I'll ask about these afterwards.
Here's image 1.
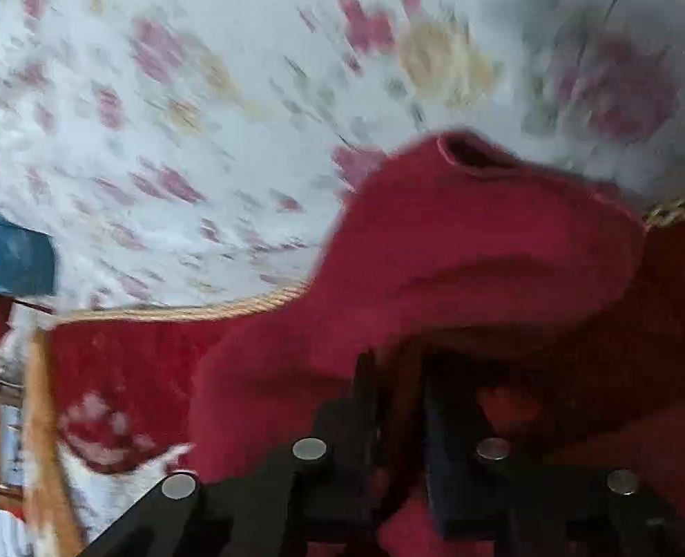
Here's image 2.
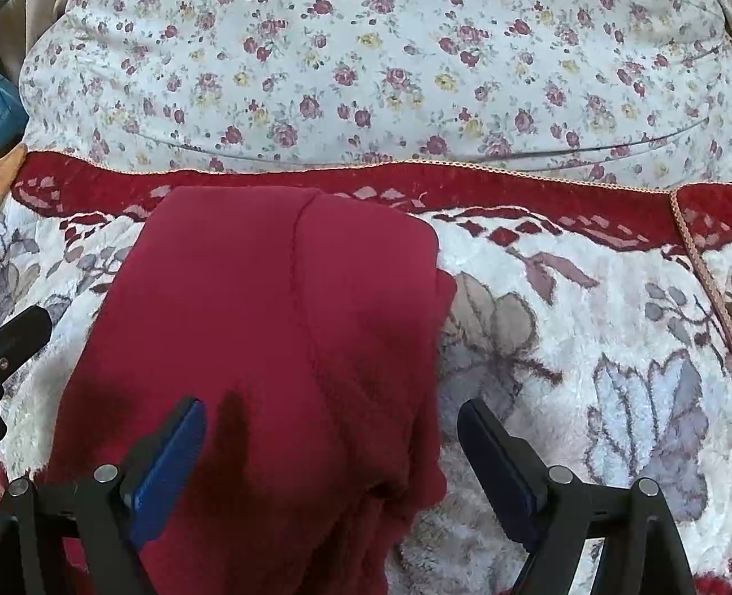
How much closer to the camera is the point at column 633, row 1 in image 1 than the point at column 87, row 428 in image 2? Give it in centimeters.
5.8 cm.

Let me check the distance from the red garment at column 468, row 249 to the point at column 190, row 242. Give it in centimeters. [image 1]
About 15.6 cm.

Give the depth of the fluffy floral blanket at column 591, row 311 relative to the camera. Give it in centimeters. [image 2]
About 22.0 cm.

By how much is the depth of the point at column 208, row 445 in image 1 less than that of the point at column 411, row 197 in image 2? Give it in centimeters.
21.7 cm.

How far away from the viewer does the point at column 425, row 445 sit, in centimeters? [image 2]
About 13.0 cm.

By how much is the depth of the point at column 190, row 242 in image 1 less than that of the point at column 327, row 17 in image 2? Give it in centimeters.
11.8 cm.

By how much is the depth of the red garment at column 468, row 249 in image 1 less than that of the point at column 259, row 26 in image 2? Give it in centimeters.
23.7 cm.

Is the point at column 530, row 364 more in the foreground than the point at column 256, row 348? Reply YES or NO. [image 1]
YES.

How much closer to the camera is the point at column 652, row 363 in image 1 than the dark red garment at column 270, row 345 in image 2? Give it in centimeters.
5.5 cm.

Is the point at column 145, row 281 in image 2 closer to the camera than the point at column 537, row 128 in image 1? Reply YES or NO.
NO.

